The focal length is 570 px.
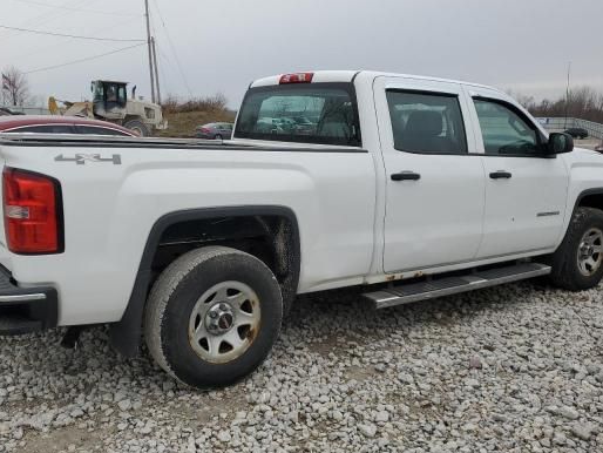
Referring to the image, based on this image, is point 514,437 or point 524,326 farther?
point 524,326

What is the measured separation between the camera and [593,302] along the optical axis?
5.25 meters

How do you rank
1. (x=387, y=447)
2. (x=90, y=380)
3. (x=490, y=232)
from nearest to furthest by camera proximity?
(x=387, y=447) → (x=90, y=380) → (x=490, y=232)

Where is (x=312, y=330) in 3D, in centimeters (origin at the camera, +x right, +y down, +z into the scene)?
(8, 79, 431)

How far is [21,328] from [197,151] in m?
1.24

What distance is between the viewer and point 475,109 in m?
4.53

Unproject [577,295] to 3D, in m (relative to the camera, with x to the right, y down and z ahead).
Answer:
(2.63, 0.65, 5.44)

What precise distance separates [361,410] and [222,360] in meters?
0.84

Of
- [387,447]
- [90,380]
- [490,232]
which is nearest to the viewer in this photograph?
[387,447]

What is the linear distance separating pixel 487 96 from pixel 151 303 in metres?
3.19

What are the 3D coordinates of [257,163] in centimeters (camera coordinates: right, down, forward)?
(-25, -36, 326)

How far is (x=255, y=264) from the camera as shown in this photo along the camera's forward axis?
3239mm

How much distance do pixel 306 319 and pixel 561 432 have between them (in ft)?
6.61

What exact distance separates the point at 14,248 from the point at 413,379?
7.98 ft

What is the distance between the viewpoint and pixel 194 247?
3442mm

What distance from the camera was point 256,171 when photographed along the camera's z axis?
3250 millimetres

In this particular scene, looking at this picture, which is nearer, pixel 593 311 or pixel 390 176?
pixel 390 176

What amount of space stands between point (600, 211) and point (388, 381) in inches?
128

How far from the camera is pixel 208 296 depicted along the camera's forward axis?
3.13 m

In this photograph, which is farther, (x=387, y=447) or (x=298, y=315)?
(x=298, y=315)

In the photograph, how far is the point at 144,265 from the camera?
2920mm

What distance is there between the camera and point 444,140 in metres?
4.28

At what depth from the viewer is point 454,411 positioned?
3240 mm
